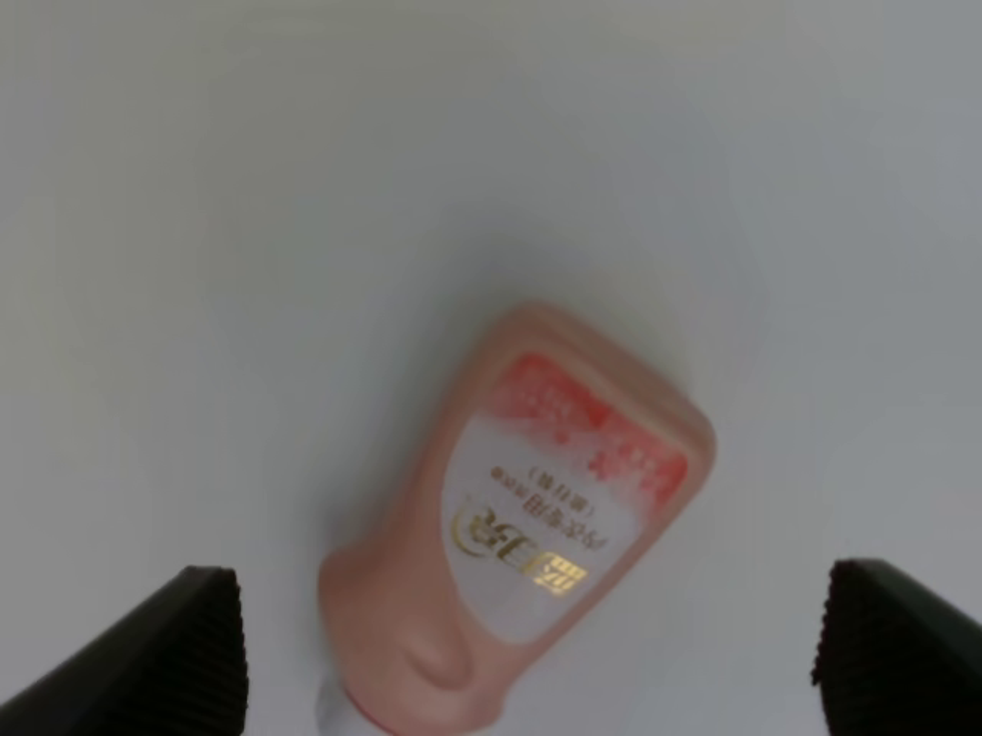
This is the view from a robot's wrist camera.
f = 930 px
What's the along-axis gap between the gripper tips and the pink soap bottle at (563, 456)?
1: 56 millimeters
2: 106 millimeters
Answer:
1
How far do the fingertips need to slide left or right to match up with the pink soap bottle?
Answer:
9 millimeters to the right
